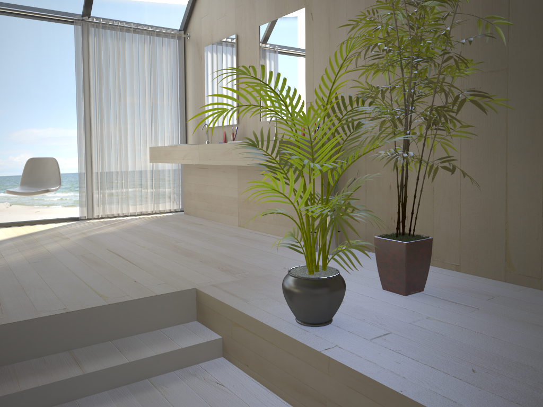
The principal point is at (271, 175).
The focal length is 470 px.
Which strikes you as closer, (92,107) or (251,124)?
(251,124)

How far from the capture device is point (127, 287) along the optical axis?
2437 millimetres

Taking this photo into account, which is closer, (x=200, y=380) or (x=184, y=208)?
(x=200, y=380)

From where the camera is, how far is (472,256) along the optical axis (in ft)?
8.58

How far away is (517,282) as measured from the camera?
2.42m

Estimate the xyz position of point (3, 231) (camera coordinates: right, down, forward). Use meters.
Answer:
(-2.43, 0.51, 4.27)

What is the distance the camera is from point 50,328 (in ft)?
6.62

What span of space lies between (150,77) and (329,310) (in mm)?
4057

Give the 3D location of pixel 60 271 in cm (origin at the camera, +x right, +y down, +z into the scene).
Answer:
(-126, 57, 280)

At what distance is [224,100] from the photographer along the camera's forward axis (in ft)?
15.7

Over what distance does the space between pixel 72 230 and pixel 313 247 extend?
316cm

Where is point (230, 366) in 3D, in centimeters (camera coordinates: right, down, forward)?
(-18, 86, 210)

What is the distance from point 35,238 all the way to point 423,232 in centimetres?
307

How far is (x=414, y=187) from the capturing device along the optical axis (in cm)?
292

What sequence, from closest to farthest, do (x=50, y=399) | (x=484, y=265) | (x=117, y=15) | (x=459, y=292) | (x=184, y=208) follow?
(x=50, y=399) < (x=459, y=292) < (x=484, y=265) < (x=184, y=208) < (x=117, y=15)

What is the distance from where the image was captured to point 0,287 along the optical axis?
246 cm

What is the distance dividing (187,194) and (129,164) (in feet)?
2.34

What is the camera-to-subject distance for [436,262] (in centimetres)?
281

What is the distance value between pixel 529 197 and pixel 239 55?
301cm

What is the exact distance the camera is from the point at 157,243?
11.9 feet

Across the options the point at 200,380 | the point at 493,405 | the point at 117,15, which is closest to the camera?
the point at 493,405

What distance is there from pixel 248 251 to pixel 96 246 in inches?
47.2

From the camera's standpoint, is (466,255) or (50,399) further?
(466,255)
